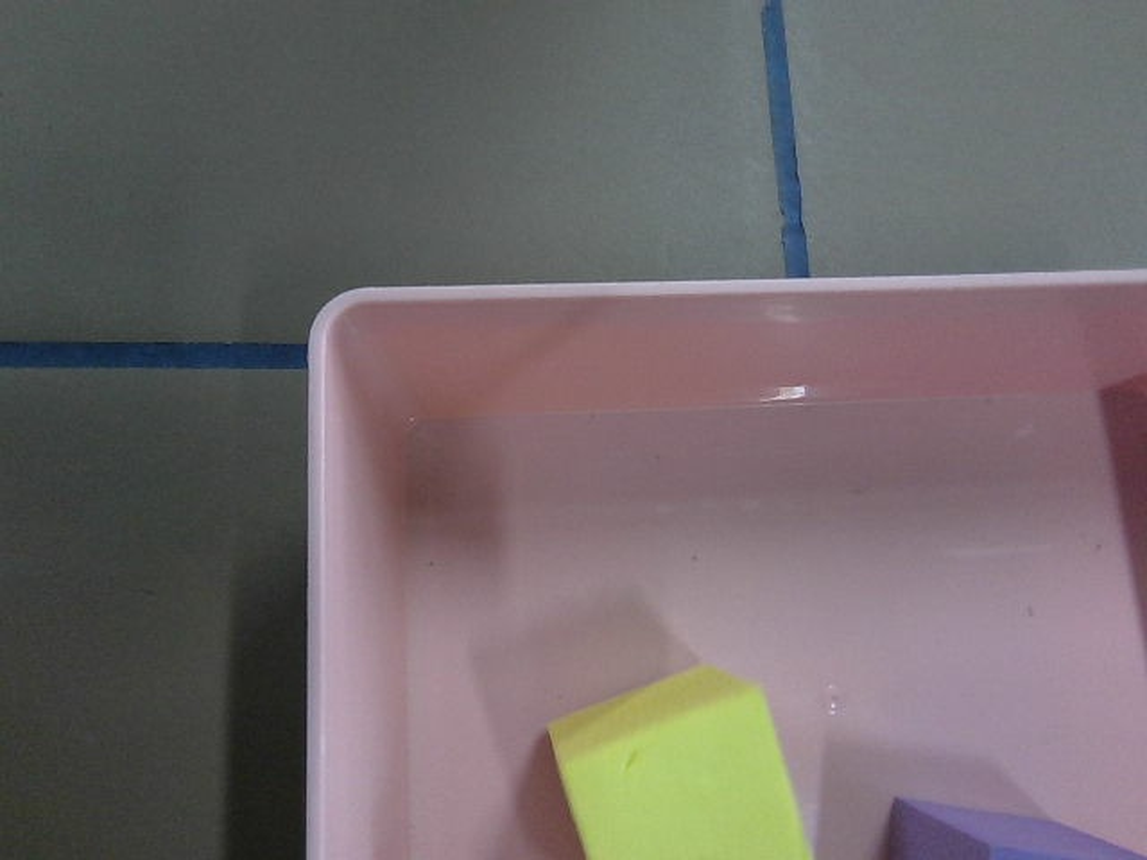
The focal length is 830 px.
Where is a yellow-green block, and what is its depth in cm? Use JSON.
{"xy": [680, 776], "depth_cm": 23.8}
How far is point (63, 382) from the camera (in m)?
0.311
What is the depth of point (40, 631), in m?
0.292
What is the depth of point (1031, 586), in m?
0.319
